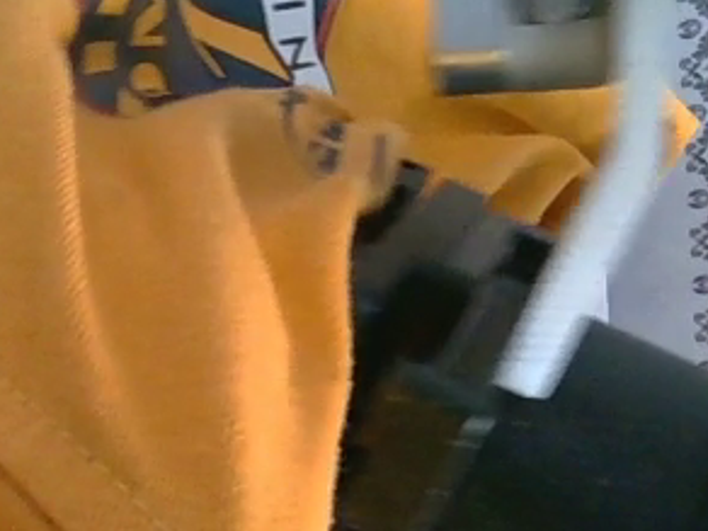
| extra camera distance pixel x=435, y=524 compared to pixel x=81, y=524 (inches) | 2.4 |
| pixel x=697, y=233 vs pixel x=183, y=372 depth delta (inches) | 25.1 |
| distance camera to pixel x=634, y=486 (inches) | 5.4 |
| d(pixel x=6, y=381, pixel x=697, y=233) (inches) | 27.3 |
